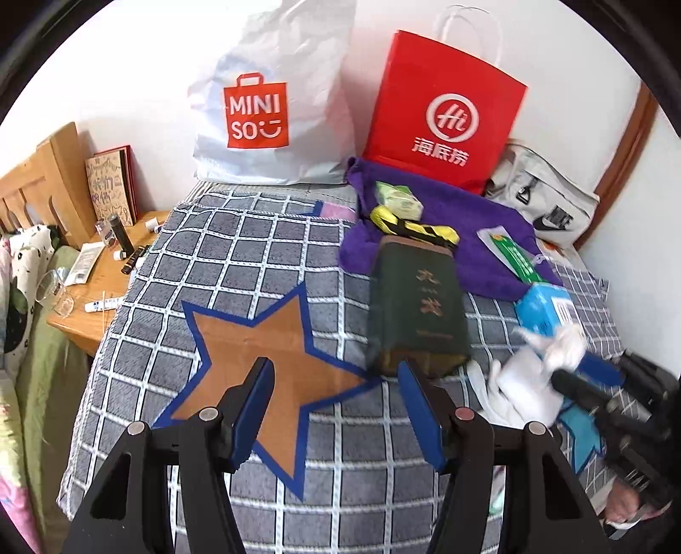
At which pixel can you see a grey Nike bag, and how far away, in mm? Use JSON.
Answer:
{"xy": [549, 204], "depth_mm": 373}

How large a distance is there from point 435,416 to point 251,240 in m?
0.278

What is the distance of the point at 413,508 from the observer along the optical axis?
156 millimetres

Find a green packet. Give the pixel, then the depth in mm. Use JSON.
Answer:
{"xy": [400, 198], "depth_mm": 323}

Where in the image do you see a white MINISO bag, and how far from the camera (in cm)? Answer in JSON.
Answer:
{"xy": [264, 111], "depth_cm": 24.2}

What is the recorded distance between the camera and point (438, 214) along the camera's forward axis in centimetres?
38.8

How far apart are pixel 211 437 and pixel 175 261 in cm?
25.6

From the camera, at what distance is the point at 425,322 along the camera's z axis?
0.192 meters

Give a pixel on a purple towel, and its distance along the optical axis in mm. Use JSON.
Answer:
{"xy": [468, 221], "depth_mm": 392}

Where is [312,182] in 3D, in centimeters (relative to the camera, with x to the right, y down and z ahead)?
(-3.5, -16.6, 35.6)

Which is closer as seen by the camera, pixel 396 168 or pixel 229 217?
pixel 229 217

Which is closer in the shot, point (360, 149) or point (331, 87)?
point (331, 87)

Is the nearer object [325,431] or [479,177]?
[325,431]

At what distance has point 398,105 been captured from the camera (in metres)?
0.304

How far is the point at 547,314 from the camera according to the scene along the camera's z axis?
0.237m

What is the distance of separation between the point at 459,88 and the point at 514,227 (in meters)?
0.268

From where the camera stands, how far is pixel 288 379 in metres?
0.210

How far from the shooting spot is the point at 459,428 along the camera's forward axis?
0.067 metres

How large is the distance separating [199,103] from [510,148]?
52.5 centimetres

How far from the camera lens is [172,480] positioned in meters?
0.137

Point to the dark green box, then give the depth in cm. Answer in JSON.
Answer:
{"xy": [419, 311], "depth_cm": 19.8}

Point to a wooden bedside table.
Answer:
(98, 281)

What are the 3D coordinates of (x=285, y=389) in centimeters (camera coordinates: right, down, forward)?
(-4.1, 7.6, 20.4)
